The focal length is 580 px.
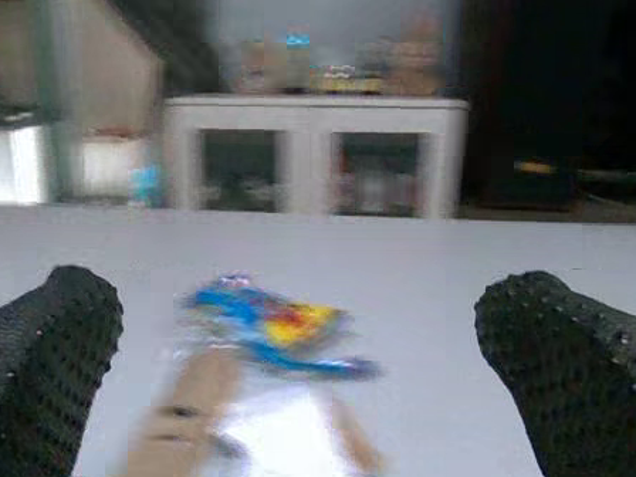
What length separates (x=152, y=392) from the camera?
39.7cm

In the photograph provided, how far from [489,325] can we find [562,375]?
0.88 inches

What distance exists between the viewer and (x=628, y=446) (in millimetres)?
71

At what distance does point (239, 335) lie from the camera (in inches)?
18.83

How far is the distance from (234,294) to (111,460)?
0.231m

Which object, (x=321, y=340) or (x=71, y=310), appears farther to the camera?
(x=321, y=340)

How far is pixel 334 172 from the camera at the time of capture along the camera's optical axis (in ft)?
4.381

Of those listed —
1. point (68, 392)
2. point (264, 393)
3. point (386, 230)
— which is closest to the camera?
point (68, 392)

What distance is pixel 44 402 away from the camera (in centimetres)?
6.9

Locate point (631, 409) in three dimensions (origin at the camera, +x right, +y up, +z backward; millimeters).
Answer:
(37, -20, -71)

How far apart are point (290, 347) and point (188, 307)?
121 mm

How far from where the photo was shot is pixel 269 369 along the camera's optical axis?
43.5cm

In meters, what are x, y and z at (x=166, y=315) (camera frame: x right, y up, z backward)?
(-0.140, -0.071, -0.513)

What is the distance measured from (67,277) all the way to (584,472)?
0.081 metres

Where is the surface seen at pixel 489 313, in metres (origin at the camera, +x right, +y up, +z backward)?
(0.030, -0.013, -0.106)

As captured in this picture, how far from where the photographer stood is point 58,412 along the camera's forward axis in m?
0.074

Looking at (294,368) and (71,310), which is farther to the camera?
(294,368)

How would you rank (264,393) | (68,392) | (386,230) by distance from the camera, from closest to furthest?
1. (68,392)
2. (264,393)
3. (386,230)

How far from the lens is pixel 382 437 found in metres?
0.367

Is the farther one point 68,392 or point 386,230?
point 386,230

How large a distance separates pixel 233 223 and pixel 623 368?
81.3 centimetres

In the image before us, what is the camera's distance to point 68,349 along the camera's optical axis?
7.8 cm
